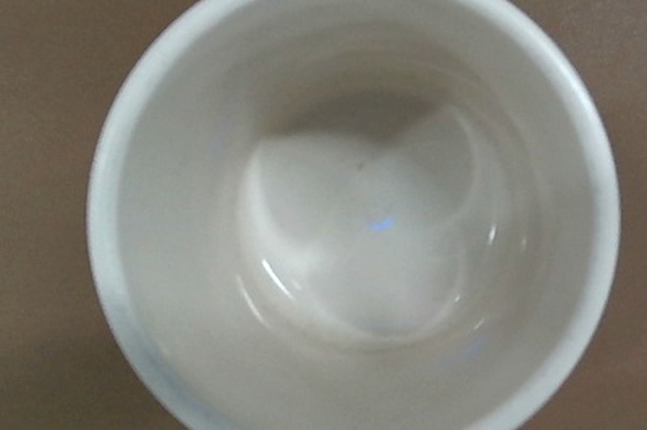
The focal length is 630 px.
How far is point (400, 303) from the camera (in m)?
0.174
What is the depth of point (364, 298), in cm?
17.3
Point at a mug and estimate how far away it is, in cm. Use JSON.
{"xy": [355, 210], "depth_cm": 17.6}
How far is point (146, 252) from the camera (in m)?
0.119
